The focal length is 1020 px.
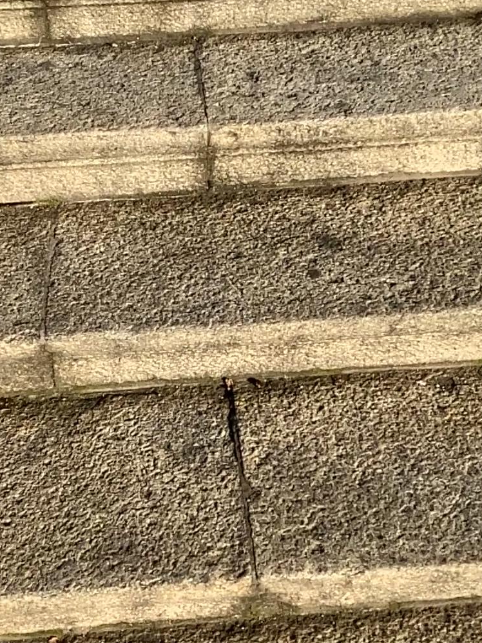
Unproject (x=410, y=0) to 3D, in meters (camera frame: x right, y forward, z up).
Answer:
(0.29, 1.74, 0.55)

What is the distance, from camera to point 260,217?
160cm

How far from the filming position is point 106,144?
1.57 meters

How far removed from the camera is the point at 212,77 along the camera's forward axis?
1684mm

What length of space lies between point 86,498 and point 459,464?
0.49 metres

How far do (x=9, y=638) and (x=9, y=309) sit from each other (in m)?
0.44

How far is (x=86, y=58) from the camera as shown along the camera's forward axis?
1745mm

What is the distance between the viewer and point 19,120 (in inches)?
62.8

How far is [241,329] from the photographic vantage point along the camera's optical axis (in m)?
1.39

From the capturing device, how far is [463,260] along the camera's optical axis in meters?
1.50

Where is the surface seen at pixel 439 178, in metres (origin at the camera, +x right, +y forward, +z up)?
(0.32, 1.66, 0.23)

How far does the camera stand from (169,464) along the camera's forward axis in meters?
1.38

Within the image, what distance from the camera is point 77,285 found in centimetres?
146

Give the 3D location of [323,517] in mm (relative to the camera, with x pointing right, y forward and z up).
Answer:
(104, 1309, -248)
